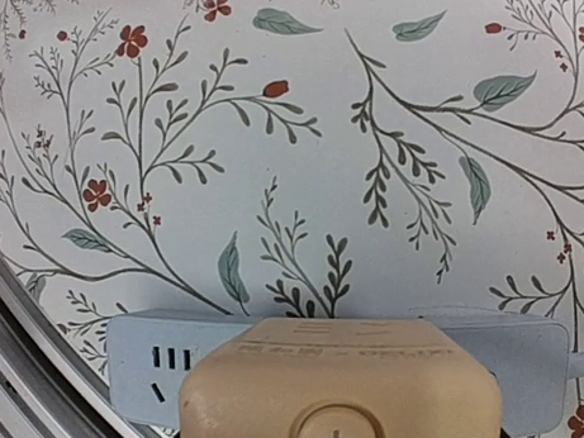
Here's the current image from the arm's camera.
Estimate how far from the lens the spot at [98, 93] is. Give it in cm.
Somewhere near 19.5 centimeters.
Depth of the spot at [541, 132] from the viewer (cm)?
Depth: 15.7 centimeters.
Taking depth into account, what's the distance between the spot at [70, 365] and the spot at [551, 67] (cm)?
Around 26.7 centimeters.
